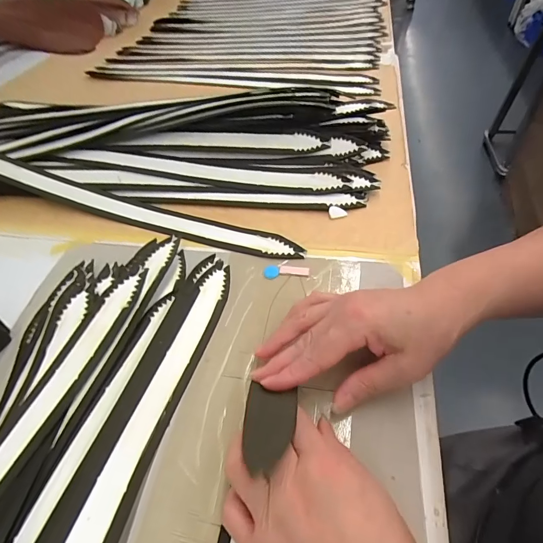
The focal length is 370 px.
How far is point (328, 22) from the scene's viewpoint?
0.913 metres

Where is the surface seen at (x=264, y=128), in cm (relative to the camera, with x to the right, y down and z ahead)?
(-0.9, -18.4, 47.3)

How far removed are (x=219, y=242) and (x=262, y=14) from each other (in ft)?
3.070

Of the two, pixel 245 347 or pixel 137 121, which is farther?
pixel 137 121

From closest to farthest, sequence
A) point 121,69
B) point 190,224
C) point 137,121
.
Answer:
point 190,224 → point 137,121 → point 121,69

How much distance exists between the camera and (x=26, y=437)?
26.6 centimetres

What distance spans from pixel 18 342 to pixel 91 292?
8.2 centimetres

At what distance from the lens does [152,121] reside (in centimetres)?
49.5

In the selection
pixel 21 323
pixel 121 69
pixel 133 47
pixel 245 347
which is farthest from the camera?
pixel 133 47

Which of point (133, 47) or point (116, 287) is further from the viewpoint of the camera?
point (133, 47)

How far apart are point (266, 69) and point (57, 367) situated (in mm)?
656

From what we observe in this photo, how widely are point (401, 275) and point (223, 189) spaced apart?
236 mm

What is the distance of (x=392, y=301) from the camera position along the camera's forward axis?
10.77 inches

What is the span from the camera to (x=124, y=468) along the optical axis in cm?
24.8

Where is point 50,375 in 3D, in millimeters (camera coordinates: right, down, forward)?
(-176, 83, 293)

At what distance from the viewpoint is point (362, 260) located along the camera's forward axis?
1.244 feet

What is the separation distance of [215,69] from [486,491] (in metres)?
0.810

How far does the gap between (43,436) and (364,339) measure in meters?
0.242

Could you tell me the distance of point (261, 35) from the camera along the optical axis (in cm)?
94.5

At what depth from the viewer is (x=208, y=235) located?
41.9 cm

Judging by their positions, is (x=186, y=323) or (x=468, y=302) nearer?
(x=468, y=302)

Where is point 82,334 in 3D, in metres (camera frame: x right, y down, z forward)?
(-0.162, 0.054, 0.315)

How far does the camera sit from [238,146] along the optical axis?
478 mm
